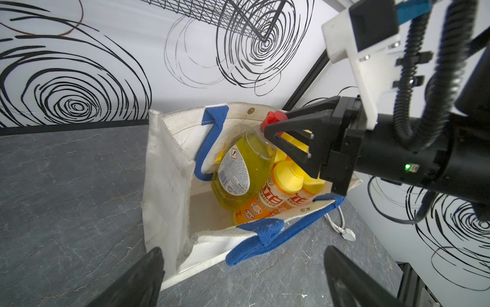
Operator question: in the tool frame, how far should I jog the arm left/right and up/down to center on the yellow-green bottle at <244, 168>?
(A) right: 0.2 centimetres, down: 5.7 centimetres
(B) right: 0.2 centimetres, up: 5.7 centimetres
(A)
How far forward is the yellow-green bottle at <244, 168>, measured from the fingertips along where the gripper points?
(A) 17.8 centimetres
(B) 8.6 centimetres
(A)
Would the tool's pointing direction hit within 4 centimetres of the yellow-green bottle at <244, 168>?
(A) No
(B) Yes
(A)
